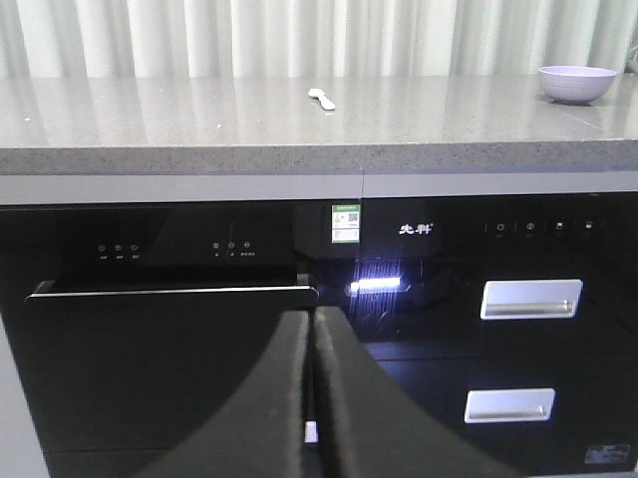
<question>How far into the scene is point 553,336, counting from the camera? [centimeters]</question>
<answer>about 87.5 cm</answer>
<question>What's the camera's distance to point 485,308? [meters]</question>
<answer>about 0.845 m</answer>
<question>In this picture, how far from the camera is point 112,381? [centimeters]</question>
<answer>about 86.6 cm</answer>
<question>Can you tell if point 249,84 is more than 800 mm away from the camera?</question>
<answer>yes</answer>
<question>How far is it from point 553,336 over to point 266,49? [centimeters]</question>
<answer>about 95.2 cm</answer>
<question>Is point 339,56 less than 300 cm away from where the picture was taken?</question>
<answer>yes</answer>
